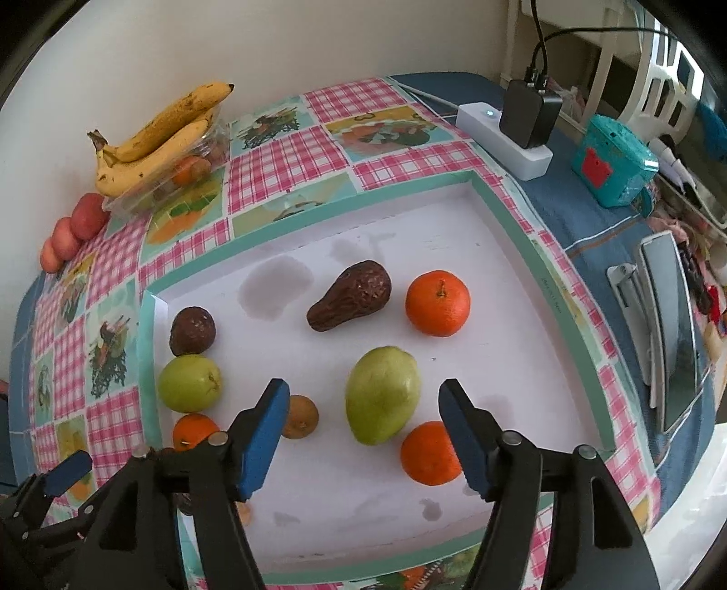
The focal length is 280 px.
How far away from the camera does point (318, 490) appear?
14.4cm

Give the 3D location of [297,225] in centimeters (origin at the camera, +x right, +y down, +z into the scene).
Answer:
(-4.8, -6.4, 19.5)

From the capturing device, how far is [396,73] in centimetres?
34.1

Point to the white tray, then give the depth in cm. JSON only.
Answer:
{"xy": [499, 218], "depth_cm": 18.2}

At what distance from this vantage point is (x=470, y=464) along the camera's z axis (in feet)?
0.241

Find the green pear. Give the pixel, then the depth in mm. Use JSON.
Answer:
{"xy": [381, 395], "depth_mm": 130}

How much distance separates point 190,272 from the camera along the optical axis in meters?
0.194

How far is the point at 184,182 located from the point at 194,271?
0.172m

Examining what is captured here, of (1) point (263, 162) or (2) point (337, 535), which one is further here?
(1) point (263, 162)

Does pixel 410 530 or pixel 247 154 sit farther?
pixel 247 154

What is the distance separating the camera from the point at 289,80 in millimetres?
308

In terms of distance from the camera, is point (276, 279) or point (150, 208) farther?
point (150, 208)

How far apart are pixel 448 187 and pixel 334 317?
0.138 m

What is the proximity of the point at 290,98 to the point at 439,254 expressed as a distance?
14.30 inches

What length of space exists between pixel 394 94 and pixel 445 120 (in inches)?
3.89

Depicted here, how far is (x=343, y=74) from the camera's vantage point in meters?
0.324

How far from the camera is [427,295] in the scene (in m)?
0.151

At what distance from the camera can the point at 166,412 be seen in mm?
167

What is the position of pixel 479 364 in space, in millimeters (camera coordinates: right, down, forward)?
(74, 33, 162)
